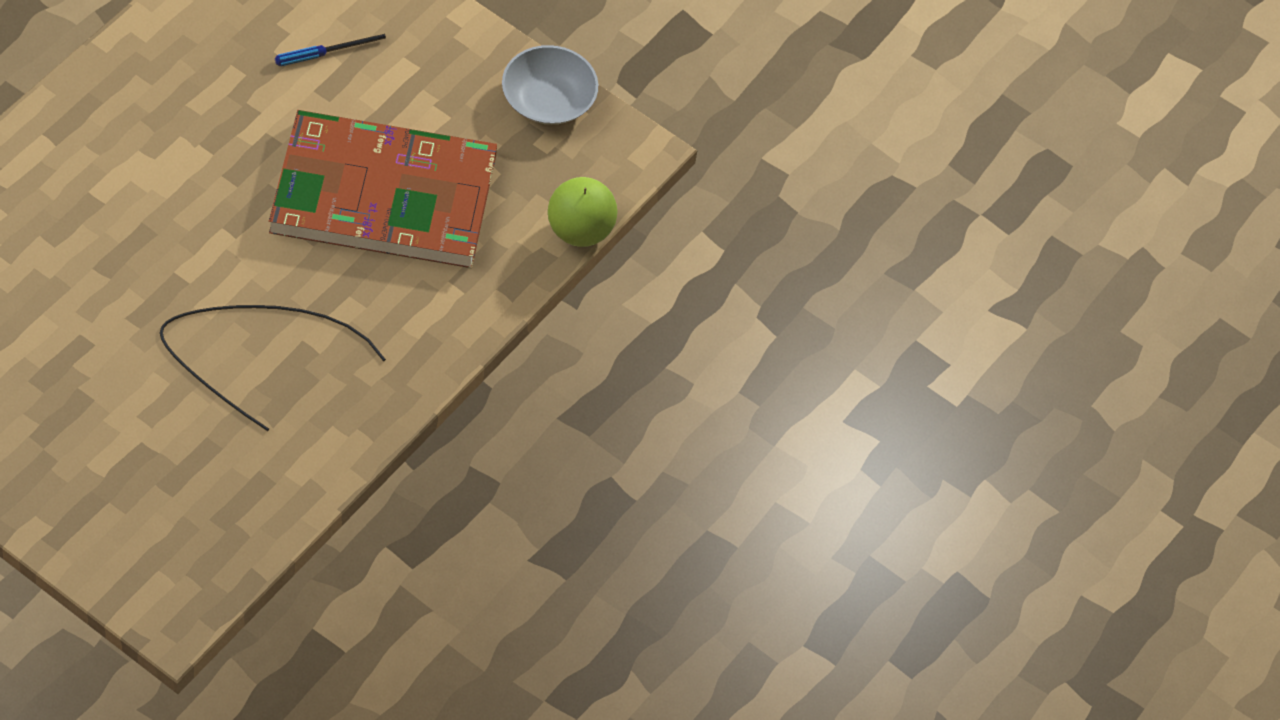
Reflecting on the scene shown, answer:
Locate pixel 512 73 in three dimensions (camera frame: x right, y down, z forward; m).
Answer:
(-0.149, -0.336, 3.736)

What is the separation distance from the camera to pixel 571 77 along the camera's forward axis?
3755 mm

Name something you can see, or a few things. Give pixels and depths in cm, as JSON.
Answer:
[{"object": "screwdriver", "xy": [319, 51], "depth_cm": 373.8}]

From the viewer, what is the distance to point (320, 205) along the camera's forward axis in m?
3.609

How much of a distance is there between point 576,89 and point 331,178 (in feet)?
1.053

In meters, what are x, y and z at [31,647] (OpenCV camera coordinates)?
(-0.809, 0.382, 4.236)

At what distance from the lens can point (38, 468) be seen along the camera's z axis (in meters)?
3.427

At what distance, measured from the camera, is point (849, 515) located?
14.601ft

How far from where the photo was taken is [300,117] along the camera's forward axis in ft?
12.044

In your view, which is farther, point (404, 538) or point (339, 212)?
point (404, 538)

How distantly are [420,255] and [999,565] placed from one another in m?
1.182

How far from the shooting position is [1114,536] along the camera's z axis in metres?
4.469

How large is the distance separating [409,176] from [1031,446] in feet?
4.130

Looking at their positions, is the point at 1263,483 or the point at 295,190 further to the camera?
the point at 1263,483

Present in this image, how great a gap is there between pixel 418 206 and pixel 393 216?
0.032 meters

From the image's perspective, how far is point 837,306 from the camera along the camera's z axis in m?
4.634

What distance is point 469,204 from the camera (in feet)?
11.899

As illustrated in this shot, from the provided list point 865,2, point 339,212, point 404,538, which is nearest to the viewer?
point 339,212
